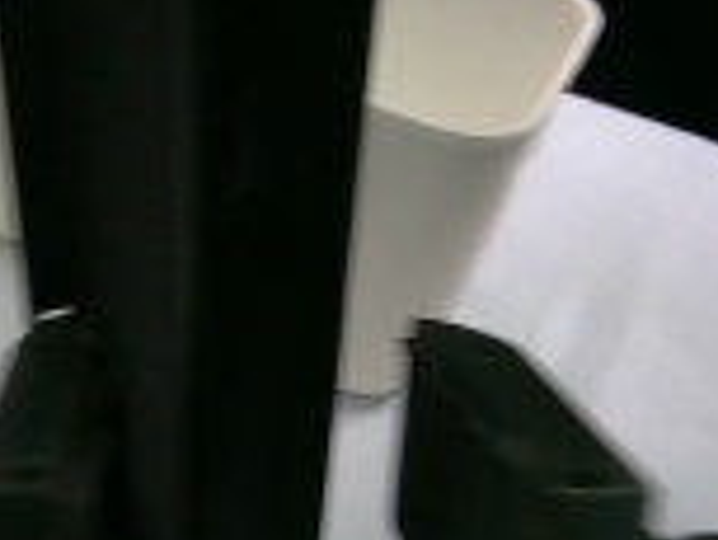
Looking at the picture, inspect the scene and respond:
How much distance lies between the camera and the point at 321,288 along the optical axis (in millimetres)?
70

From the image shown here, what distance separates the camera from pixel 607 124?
18.14 inches

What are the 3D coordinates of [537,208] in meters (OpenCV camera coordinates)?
(0.063, -0.021, 0.398)

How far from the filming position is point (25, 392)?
0.090 meters

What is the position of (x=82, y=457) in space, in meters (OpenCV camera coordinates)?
(-0.023, 0.015, 0.081)

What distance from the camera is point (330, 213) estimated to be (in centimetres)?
6.7

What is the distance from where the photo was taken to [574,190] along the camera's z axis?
0.415 meters

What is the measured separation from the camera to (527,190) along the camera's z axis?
0.407 m

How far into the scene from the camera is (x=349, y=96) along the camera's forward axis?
0.064 metres

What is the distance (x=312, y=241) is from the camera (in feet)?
0.221

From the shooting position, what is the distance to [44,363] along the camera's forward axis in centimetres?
9.8

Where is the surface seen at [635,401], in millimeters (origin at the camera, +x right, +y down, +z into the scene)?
(81, 41, 327)
